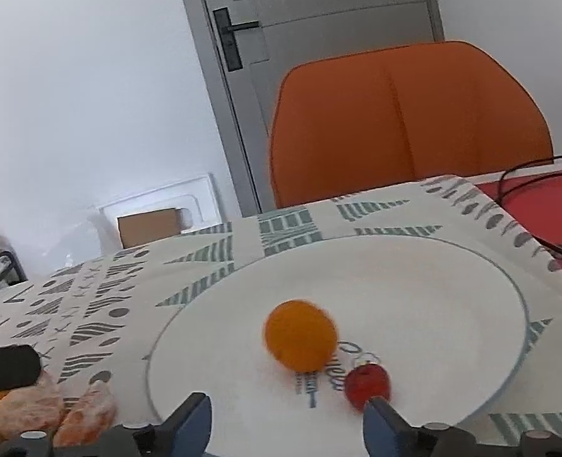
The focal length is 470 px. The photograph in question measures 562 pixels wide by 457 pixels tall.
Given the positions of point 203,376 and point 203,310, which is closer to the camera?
point 203,376

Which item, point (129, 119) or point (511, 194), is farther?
point (129, 119)

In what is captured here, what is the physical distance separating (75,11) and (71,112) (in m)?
0.393

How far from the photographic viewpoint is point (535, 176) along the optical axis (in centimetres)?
48.9

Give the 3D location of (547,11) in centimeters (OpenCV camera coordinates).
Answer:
(62.0, -54.0, 90.8)

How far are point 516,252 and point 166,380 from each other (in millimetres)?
252

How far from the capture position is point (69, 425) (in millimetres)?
238

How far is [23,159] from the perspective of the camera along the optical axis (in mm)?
1677

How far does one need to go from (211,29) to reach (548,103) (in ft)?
3.663

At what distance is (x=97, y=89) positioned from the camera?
63.57 inches

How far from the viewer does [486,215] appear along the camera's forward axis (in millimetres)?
379

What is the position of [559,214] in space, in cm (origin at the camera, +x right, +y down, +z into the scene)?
(26.2, -2.1, 39.1)

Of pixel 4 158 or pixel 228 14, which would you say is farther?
pixel 4 158

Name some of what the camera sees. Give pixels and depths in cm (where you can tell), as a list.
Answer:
- orange chair (411, 121): 77.5 cm
- black cable (556, 248)
- red cherry tomato (368, 385): 21.3 cm
- white plate (430, 267): 29.0 cm

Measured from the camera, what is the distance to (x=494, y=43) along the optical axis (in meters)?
1.232

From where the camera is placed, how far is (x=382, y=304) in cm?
29.3

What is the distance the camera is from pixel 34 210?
174.6 centimetres

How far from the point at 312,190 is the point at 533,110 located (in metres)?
0.395
